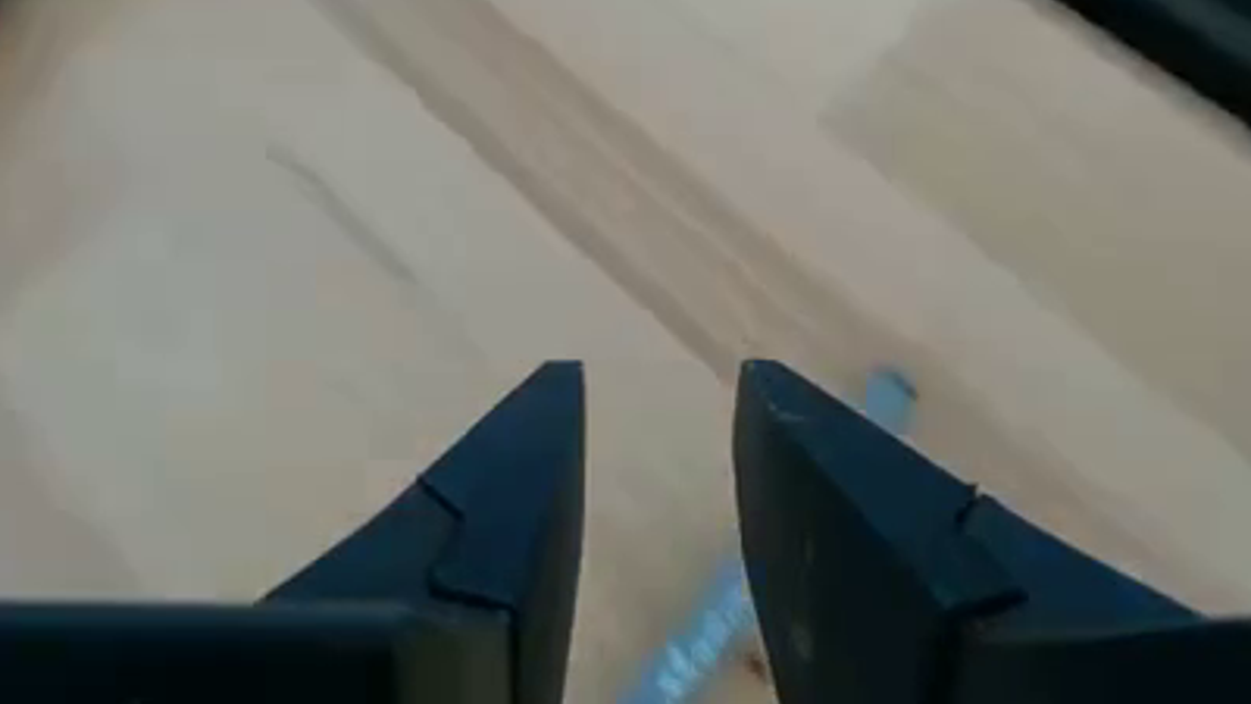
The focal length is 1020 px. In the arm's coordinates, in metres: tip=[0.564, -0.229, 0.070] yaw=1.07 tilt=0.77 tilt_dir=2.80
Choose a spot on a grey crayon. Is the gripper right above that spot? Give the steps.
Grey crayon: at (708, 636)
Going straight down, the gripper lands at: (700, 505)
Error right in the picture ≈ 0.001 m
Error up in the picture ≈ -0.020 m
Picture right, in the arm's axes = (cos(yaw), sin(yaw)) = (cos(1.07), sin(1.07)) = (0.480, 0.877)
Picture up, in the arm's axes = (-sin(yaw), cos(yaw)) = (-0.877, 0.480)
Move = error right × picture right + error up × picture up = 0.001 × (0.480, 0.877) + (-0.020) × (-0.877, 0.480) = (0.018, -0.009) m
Target = tip + move = (0.564, -0.229) + (0.018, -0.009) = (0.582, -0.238) m
Distance to move = √(0.018² + (-0.009)²) = 0.02012 m
Lined up (within 0.02 m)? 0.02012 ≥ 0.02, so no
